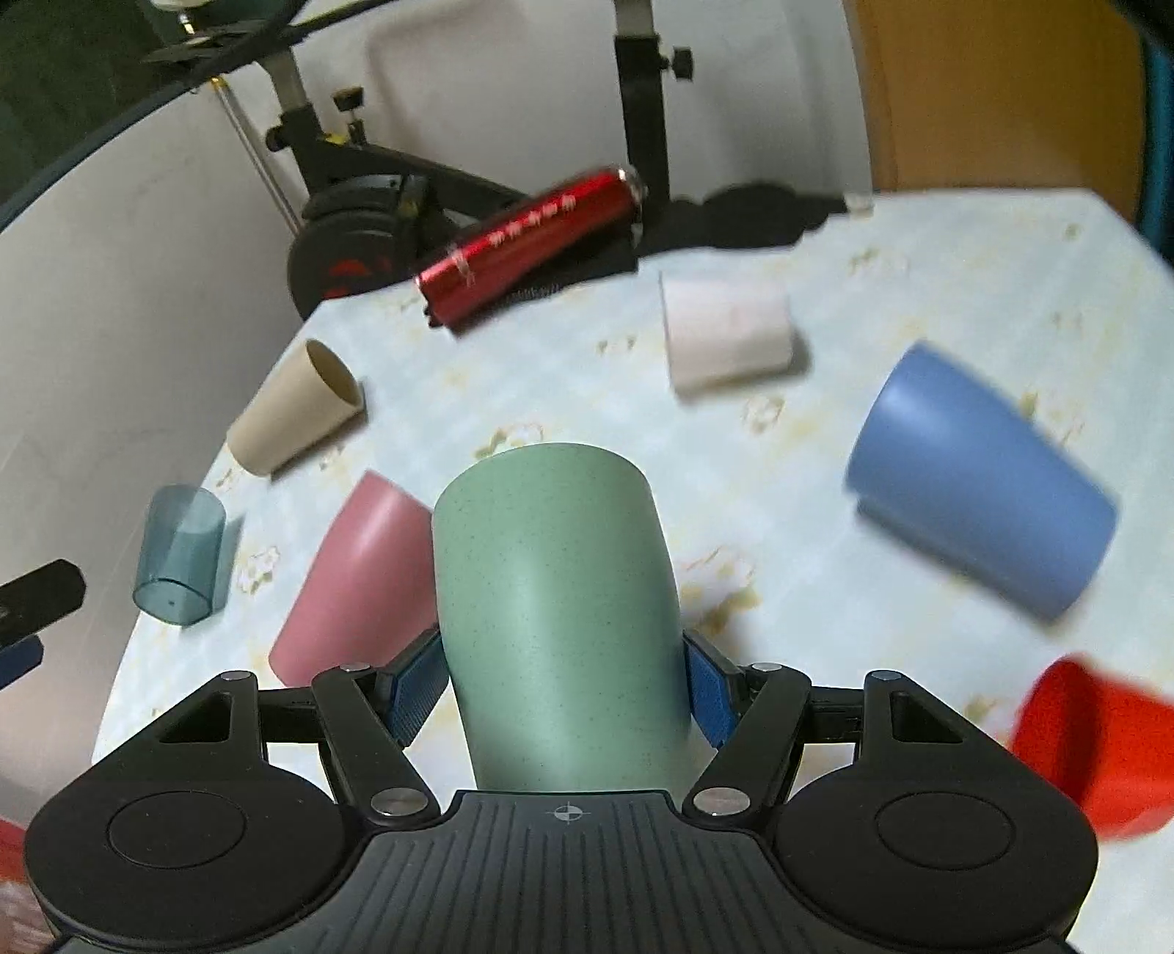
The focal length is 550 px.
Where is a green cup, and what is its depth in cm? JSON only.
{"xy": [551, 610], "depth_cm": 11.0}
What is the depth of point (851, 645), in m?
0.19
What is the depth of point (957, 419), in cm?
15.4
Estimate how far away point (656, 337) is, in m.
0.33
